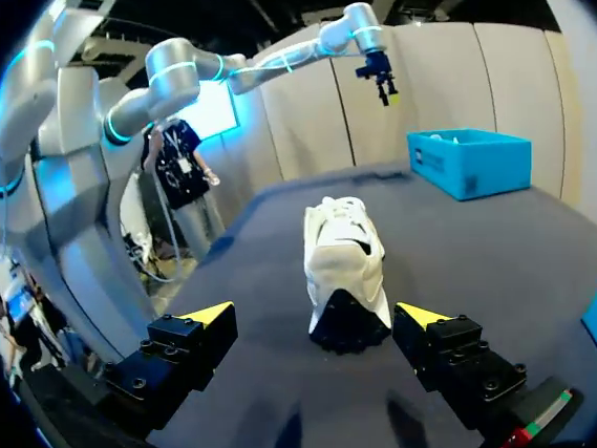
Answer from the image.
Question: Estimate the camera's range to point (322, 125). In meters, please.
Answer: About 1.701 m from the camera.

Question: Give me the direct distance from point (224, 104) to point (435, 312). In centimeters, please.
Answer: approx 217.9 cm

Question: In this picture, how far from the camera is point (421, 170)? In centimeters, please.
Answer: Point (421, 170) sits about 64.1 cm away.

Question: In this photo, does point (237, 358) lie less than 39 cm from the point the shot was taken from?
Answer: yep

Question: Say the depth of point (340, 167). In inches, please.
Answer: Roughly 70.9 in from the viewpoint.

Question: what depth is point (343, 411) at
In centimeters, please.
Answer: 14.4 cm from the camera.

